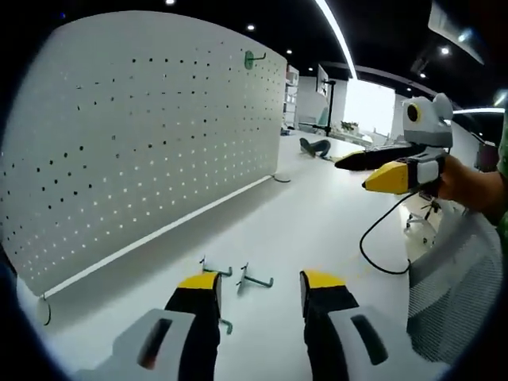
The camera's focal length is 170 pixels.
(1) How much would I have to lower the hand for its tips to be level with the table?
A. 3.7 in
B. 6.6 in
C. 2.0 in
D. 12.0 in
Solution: A.
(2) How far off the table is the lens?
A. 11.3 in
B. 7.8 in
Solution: B.
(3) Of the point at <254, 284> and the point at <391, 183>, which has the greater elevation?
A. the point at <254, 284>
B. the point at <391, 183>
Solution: B.
